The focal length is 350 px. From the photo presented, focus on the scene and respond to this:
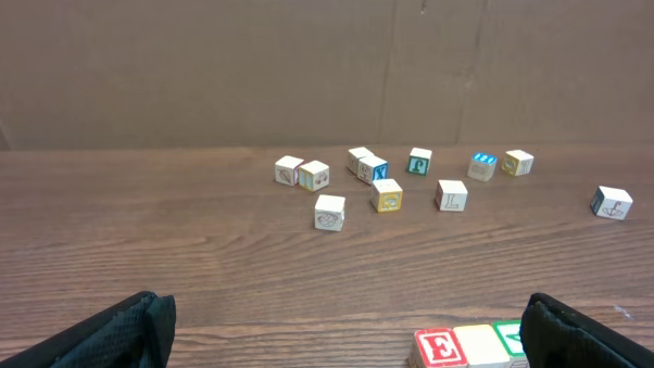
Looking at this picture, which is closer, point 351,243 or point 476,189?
point 351,243

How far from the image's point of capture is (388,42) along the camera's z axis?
55.5 cm

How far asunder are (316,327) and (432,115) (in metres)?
0.451

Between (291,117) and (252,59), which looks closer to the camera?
(252,59)

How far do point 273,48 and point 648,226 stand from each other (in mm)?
564

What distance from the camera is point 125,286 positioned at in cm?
32.6

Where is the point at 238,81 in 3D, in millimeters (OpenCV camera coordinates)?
(-142, -164, 571)

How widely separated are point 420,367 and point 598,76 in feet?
2.087

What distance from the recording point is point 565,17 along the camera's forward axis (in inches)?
21.92

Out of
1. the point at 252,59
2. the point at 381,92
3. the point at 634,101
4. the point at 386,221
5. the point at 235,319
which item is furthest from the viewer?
the point at 634,101

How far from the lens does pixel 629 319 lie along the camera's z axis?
0.302 m

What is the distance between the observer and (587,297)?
32.4 centimetres

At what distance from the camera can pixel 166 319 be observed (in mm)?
98

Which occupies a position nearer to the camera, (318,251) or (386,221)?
(318,251)

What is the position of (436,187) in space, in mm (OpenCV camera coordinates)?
(157, 5, 503)

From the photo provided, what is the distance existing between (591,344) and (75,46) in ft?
2.205

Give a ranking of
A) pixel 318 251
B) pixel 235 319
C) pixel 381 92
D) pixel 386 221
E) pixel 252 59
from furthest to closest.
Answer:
pixel 381 92, pixel 252 59, pixel 386 221, pixel 318 251, pixel 235 319

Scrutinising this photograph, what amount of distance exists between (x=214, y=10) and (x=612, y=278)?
1.965ft

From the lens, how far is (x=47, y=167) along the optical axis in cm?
53.3

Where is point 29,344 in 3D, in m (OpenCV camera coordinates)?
(-0.227, 0.123, 0.270)

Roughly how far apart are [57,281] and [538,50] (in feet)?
2.372

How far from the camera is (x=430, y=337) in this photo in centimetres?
24.7

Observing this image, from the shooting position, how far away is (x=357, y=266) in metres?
0.355
